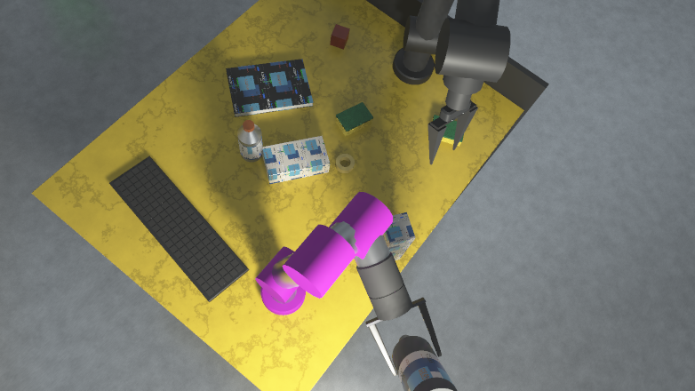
Q1. Report the point-to-point distance between the bottle at pixel column 427, row 385 and the sponge at pixel column 354, row 119. Reply in plain English.
A1. Measured in 3D, the distance from the bottle at pixel column 427, row 385 to the sponge at pixel column 354, row 119 is 0.88 m.

Q2. Find the distance between the block at pixel column 339, row 36 and the camera. Reply in plain English.
A2. The scene depth at the block at pixel column 339, row 36 is 1.68 m.

Q3. I'd like the distance from the camera to the bottle at pixel column 427, row 385. Reply in plain English.
A3. From the lens, the bottle at pixel column 427, row 385 is about 0.91 m away.

